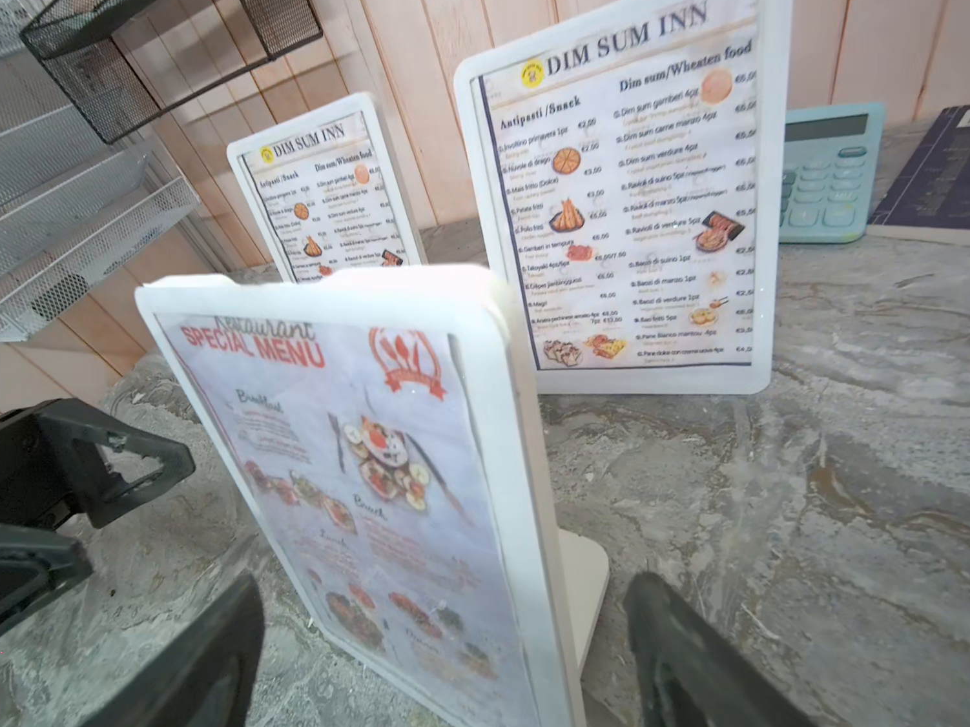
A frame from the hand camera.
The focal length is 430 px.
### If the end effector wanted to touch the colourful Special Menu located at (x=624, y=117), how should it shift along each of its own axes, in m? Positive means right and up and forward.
+0.097, +0.090, +0.216

